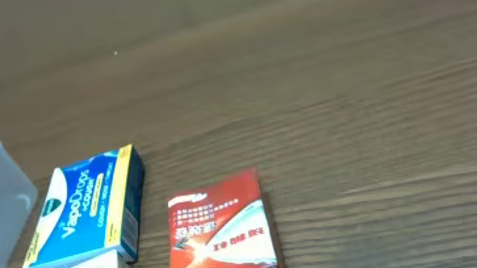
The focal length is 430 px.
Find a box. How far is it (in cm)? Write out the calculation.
Location: (227, 266)
Edges: (169, 258), (271, 227)
Span in pixels = sqrt((271 - 169)**2 + (258 - 227)**2) = 107 px
Real span ~ 7.4 cm
Depth = focal length * real span / span in pixels = 430 * 7.4 / 107 = 29.7 cm
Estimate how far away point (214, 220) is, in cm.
30.7
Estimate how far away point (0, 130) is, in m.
0.59
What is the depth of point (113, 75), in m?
0.61
